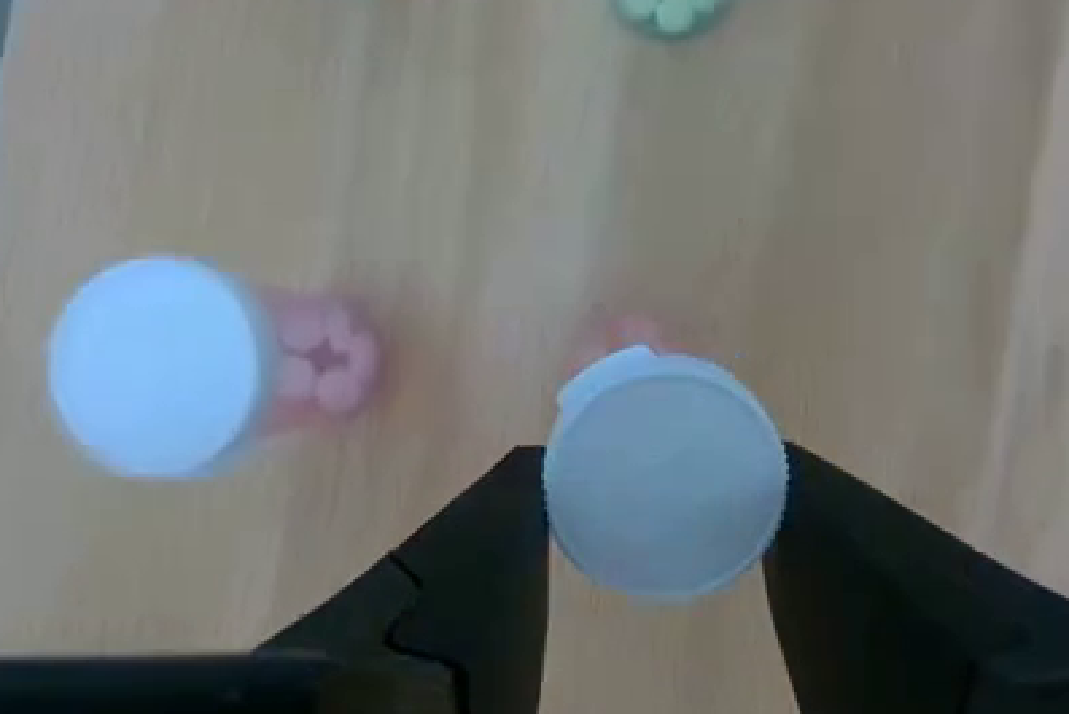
The pink bottle at (663, 470) appears at a camera distance of 9.1 cm.
The shelf at (916, 192) appears at a camera distance of 15.6 cm.
The estimated width of the pink bottle at (663, 470) is 2.6 cm.
